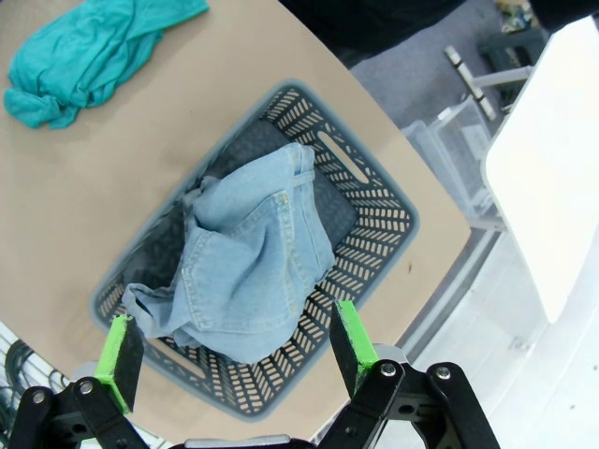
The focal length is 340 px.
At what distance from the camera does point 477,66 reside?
62.20 inches

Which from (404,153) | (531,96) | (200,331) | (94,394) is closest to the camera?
(94,394)

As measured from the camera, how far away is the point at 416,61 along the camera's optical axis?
1.44m

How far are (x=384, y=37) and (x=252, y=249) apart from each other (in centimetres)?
45.1

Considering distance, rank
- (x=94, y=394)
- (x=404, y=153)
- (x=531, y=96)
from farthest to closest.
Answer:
(x=531, y=96)
(x=404, y=153)
(x=94, y=394)

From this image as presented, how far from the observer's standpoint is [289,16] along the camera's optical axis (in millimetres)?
412

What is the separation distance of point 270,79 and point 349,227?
0.23m

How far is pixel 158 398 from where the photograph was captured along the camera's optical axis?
41.1 centimetres

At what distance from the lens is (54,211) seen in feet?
1.13

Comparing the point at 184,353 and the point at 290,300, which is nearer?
the point at 290,300

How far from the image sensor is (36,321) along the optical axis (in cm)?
34.4

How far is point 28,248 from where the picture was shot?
0.33 m

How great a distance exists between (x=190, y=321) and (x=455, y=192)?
4.985 feet

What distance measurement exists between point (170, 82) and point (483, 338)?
157.2 cm

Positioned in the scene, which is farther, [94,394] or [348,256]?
[348,256]

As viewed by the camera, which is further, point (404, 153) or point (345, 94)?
point (404, 153)

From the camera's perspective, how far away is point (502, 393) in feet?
3.62

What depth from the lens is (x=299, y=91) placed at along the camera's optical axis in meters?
0.31

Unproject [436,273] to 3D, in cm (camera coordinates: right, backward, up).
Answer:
(23.2, -53.9, -7.0)

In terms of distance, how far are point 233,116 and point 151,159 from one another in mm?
116

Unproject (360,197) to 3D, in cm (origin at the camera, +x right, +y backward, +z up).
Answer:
(7.8, -42.5, 4.4)

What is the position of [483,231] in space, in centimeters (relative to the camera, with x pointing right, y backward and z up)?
(102.7, -170.5, 0.5)

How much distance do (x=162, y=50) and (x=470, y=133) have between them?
1.61m
